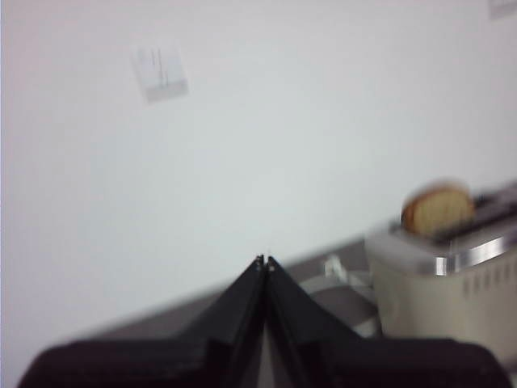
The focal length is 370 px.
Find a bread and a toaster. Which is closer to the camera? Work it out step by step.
Bread: pixel (442, 206), depth ≈ 49.9 cm
Toaster: pixel (444, 284), depth ≈ 40.0 cm
Compare the depths: 40.0 < 49.9
Answer: toaster
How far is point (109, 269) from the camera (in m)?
0.779
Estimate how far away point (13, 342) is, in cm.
75.0
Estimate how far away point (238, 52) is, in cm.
76.6
